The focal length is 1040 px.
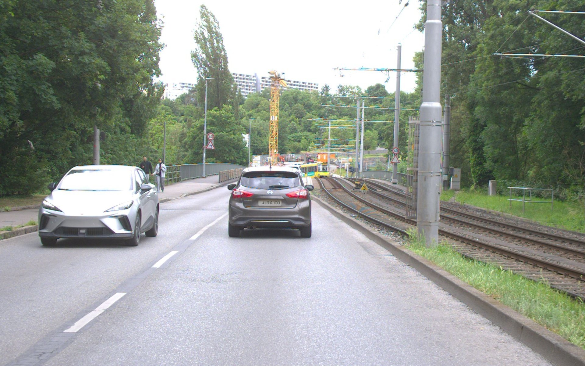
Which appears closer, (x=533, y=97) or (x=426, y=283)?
(x=426, y=283)

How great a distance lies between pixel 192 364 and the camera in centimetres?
808

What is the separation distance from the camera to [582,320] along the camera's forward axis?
10.1 m

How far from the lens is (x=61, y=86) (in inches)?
1336

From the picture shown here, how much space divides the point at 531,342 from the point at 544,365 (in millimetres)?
813

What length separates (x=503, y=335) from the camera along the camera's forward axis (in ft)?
31.4

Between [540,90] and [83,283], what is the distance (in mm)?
45451

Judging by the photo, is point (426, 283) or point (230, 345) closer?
point (230, 345)

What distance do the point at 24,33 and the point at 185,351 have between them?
92.0 feet

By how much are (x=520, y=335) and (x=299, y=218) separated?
466 inches

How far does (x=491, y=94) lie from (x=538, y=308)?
50.4 metres

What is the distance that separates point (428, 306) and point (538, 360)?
3.12 meters

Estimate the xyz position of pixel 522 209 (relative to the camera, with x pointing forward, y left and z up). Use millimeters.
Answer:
(42282, -9401, -1198)

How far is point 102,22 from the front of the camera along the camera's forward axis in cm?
3335

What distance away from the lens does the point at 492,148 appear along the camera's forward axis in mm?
64236

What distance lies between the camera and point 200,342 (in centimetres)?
889

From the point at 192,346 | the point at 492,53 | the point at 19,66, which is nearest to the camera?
the point at 192,346

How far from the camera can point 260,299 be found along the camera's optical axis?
38.7 ft

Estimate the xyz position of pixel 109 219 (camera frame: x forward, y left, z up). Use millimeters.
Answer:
(19461, 3375, -740)

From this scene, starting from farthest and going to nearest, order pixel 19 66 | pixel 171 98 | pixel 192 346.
pixel 171 98 → pixel 19 66 → pixel 192 346

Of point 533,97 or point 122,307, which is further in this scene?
point 533,97

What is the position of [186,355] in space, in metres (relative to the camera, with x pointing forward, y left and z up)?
(8.49, 0.84, -1.42)

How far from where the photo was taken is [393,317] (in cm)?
1057
